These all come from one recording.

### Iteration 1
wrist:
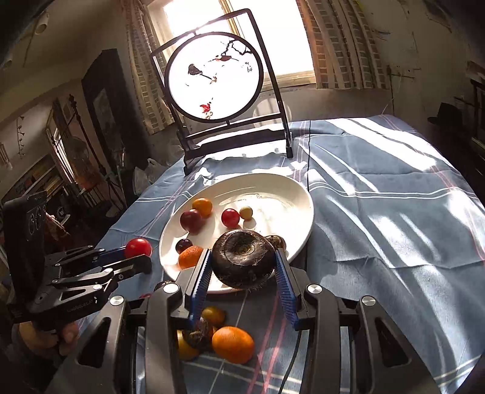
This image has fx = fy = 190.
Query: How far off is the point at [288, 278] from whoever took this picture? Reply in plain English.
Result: Judging by eye, the point at [288, 278] is 3.5 inches from the camera.

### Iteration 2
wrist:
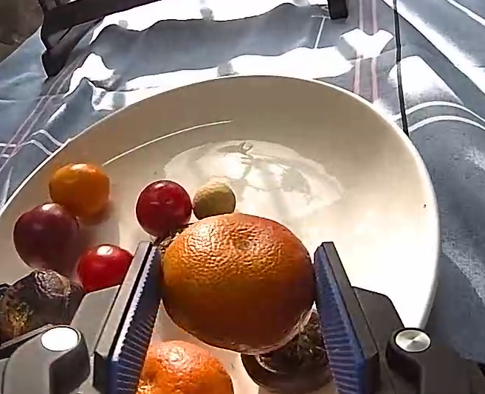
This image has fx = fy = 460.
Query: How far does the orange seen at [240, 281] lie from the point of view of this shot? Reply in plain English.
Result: The orange seen at [240, 281] has a depth from the camera of 4.4 inches.
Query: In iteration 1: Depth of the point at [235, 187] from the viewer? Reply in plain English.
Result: The picture puts the point at [235, 187] at a depth of 15.1 inches.
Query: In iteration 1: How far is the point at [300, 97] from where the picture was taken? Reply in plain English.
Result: In camera coordinates, the point at [300, 97] has a depth of 38.8 inches.

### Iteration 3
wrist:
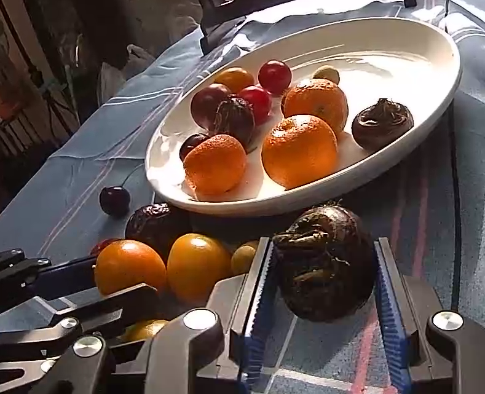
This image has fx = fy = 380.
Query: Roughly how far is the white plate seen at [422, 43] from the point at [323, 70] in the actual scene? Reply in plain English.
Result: The vector from the white plate seen at [422, 43] to the point at [323, 70] has a length of 3.4 inches.
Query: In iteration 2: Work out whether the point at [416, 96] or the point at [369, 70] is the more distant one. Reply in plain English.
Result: In terms of distance to the camera, between the point at [416, 96] and the point at [369, 70] the larger belongs to the point at [369, 70].
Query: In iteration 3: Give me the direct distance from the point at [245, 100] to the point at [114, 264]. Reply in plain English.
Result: Between the point at [245, 100] and the point at [114, 264], the distance is 6.8 inches.
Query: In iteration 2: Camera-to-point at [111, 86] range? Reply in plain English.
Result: The camera sees the point at [111, 86] at a depth of 16.3 inches.
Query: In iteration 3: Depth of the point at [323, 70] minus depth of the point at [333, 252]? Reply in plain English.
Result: Taking the point at [333, 252] as the reference, the point at [323, 70] is farther away by 7.0 inches.
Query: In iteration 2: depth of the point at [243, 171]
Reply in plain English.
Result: Measured from the camera, the point at [243, 171] is 10.5 inches away.
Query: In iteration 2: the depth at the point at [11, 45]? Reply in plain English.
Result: The point at [11, 45] is at a depth of 44.9 inches.
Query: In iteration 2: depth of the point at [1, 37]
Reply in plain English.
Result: The depth of the point at [1, 37] is 46.8 inches.
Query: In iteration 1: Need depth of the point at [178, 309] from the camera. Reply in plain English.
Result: The point at [178, 309] appears at a camera distance of 2.7 inches.
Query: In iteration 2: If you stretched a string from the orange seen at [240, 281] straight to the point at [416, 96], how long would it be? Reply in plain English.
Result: From the orange seen at [240, 281] to the point at [416, 96] it is 7.9 inches.
